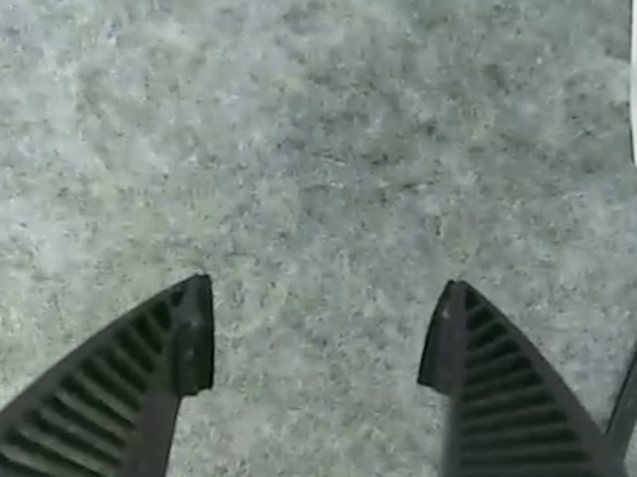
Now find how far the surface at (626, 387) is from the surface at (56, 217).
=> approx. 13.8 cm
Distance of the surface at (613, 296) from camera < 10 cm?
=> nope
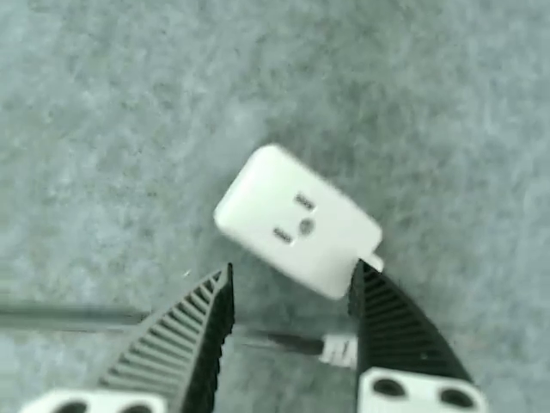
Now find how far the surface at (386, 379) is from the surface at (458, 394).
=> approx. 1.3 cm
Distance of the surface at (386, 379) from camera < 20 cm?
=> yep
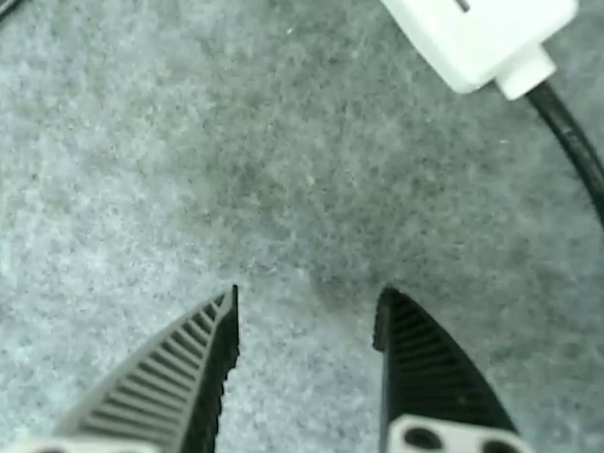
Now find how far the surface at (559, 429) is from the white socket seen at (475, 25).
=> approx. 9.9 cm
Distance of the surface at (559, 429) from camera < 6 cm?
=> nope
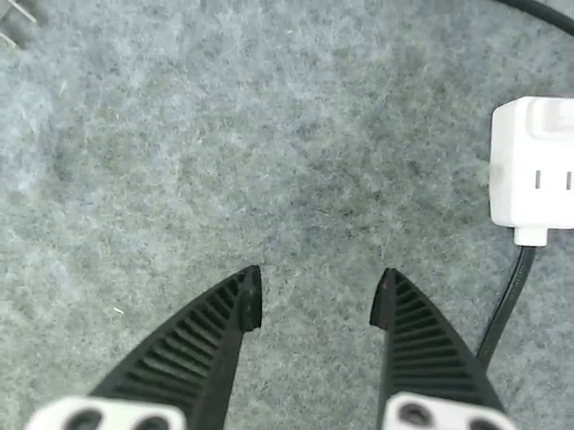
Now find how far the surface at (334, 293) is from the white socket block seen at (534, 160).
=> approx. 9.1 cm
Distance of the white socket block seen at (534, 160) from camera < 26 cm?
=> yep
